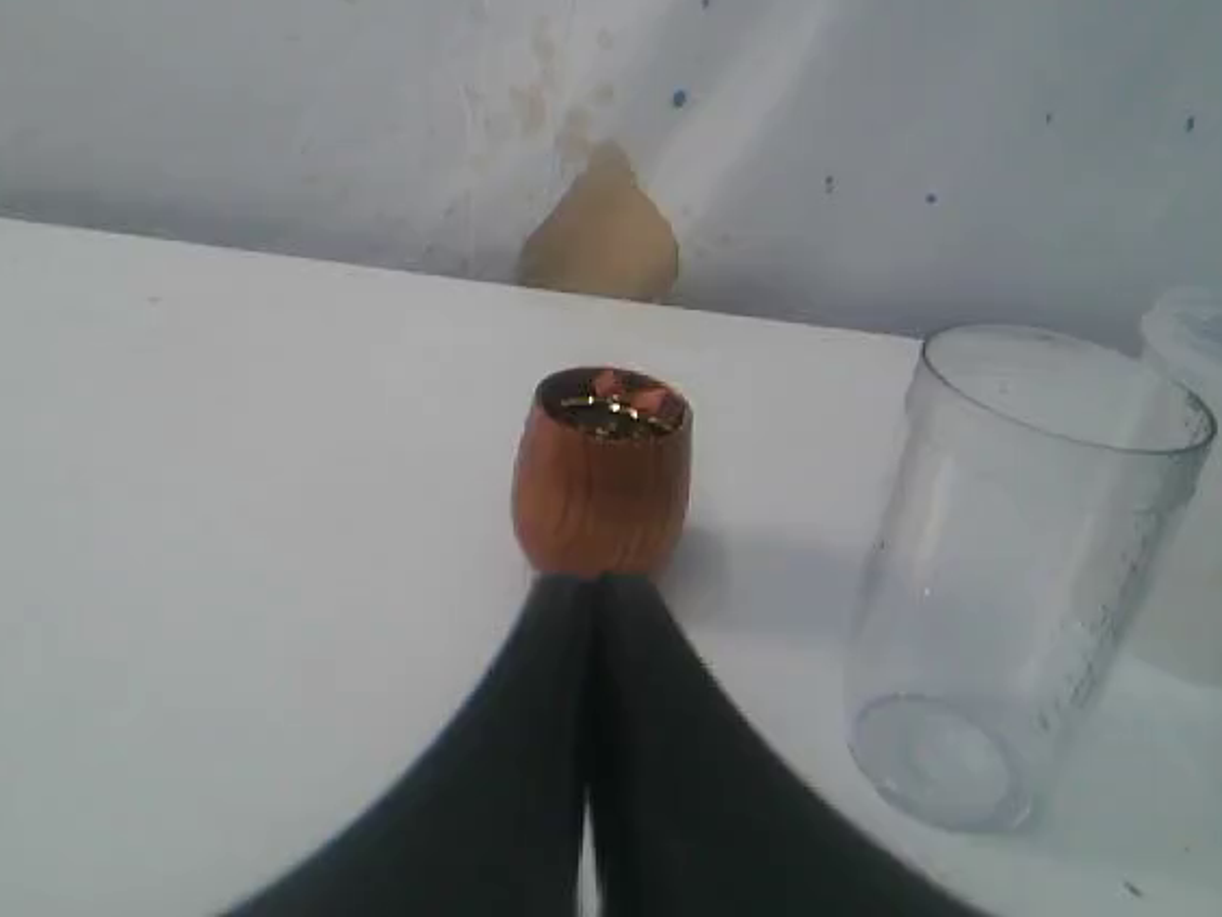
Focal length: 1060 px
Measured from the camera, the closer of the wooden cup at (601, 473) and the measuring cup at (1010, 569) is the measuring cup.
The straight-line distance between the measuring cup at (1010, 569) and the wooden cup at (601, 473) is 0.152 meters.
Physically, the measuring cup at (1010, 569) is about 0.169 meters in length.
